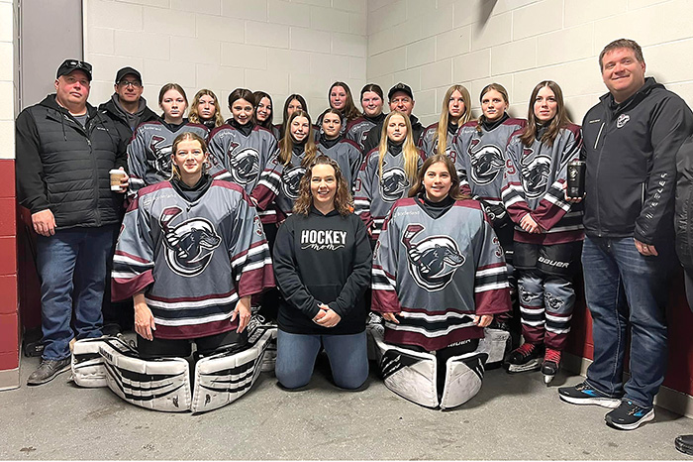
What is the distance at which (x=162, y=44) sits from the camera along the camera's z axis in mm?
4500

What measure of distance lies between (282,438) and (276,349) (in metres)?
0.77

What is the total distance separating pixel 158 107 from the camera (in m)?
4.50

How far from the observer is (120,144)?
3506 mm

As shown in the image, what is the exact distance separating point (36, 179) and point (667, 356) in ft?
10.7

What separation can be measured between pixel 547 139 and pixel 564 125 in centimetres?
12

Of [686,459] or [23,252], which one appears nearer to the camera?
[686,459]

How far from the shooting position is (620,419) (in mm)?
2518

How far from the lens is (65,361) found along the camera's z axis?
3180 millimetres

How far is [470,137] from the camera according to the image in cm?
359

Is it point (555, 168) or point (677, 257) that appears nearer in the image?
point (677, 257)

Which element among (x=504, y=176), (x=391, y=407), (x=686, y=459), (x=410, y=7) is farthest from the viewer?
(x=410, y=7)

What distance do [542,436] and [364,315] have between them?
988 millimetres

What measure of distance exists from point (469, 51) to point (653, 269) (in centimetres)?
224

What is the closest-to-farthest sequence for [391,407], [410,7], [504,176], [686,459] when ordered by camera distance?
[686,459] < [391,407] < [504,176] < [410,7]

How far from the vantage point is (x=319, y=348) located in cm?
295

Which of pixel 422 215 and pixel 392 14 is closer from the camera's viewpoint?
pixel 422 215

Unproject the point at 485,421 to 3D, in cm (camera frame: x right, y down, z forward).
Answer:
(62, 85, 257)

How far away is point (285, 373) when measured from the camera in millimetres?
2855

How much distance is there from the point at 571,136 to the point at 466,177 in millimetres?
739

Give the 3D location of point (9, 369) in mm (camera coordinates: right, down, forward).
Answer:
(-1707, 699, 2920)

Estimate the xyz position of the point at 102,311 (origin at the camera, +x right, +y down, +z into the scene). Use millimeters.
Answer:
(-1599, 529, 3777)

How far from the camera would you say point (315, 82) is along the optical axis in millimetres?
5133
